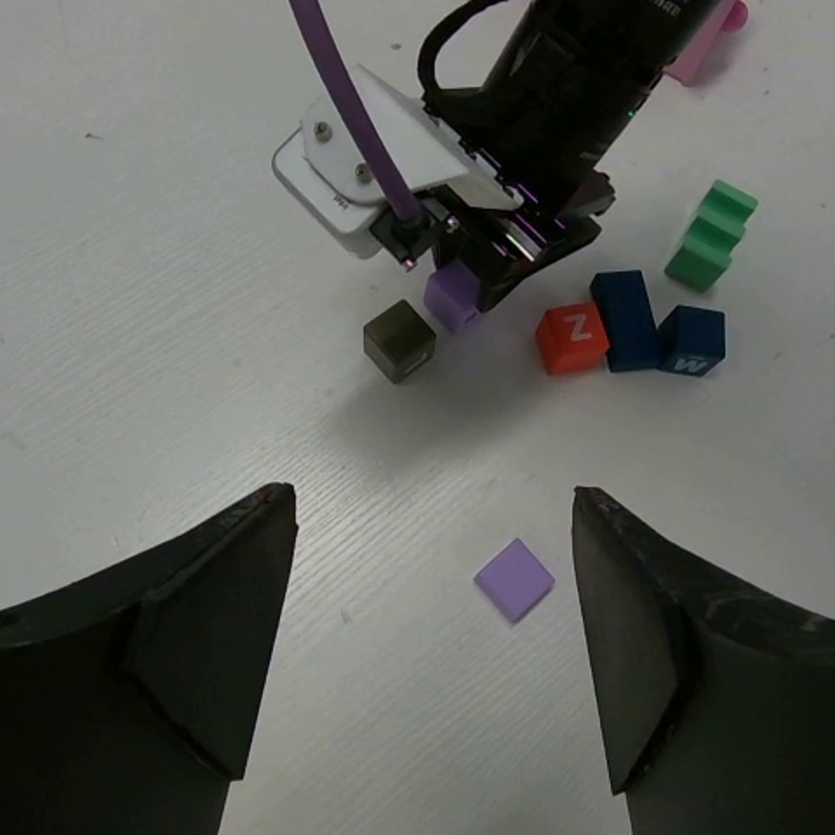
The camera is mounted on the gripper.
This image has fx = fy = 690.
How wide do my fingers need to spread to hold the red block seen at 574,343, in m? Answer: 0.038
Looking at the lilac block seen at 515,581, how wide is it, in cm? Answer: 3.1
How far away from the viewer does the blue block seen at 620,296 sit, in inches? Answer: 16.0
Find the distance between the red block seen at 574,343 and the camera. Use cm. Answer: 37.5
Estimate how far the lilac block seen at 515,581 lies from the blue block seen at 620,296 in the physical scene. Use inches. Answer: 7.1
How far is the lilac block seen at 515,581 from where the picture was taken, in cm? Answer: 34.7
